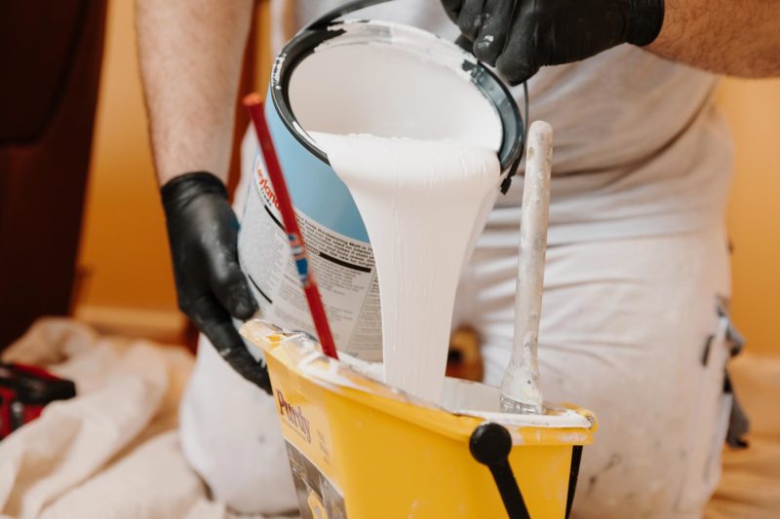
> I'd like the distance from the camera to the black rubber glove at (210, 267).
104.6 centimeters
> i need the depth for the red tool at (291, 224)
81.8 centimeters
